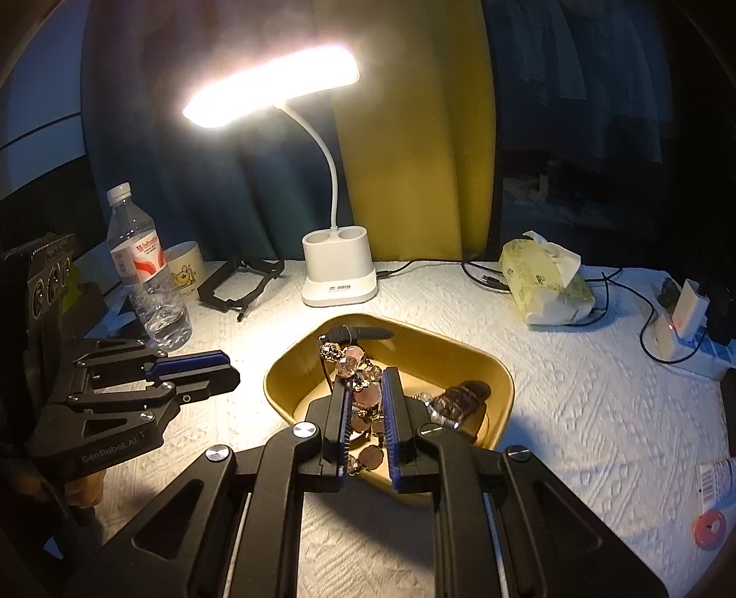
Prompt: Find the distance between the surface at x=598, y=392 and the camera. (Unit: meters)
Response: 0.185 m

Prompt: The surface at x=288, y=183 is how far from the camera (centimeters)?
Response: 40.4 cm

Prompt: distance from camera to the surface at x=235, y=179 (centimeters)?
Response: 40.6 cm

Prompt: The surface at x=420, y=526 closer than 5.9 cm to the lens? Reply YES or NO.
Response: NO

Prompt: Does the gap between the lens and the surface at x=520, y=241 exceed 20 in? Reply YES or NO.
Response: NO

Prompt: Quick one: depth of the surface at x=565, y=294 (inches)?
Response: 9.5 in

